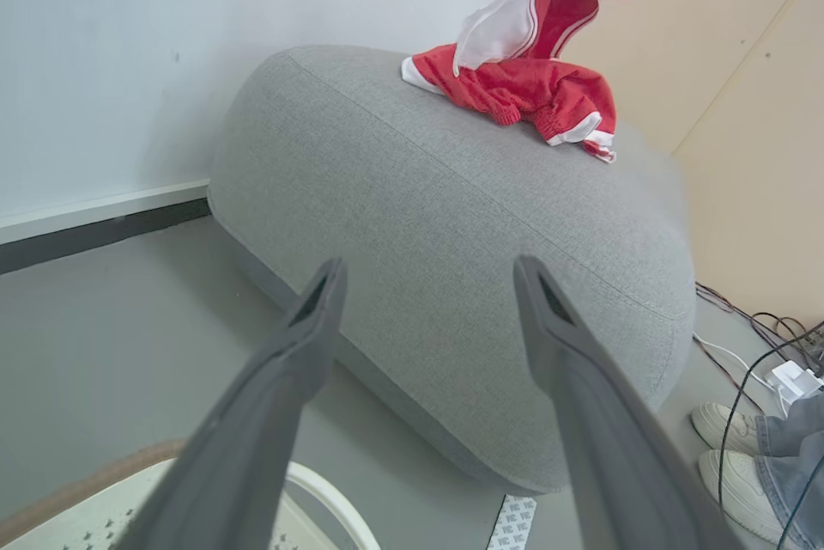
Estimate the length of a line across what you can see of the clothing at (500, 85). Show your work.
Real size: about 24.9 cm
Opposite edges: (409, 58), (615, 121)
Size in pixels = sqrt((615 - 409)^2 + (121 - 58)^2) = 215 px
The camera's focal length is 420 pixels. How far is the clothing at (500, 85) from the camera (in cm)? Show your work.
Distance from the camera = focal length * real size / size in pixels = 420 * 24.9 / 215 = 48.6 cm
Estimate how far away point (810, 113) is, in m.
1.11
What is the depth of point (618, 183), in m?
0.48
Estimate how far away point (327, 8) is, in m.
0.61
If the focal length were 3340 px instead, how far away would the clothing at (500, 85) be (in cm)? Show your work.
Distance from the camera = focal length * real size / size in pixels = 3340 * 24.9 / 215 = 386.8 cm
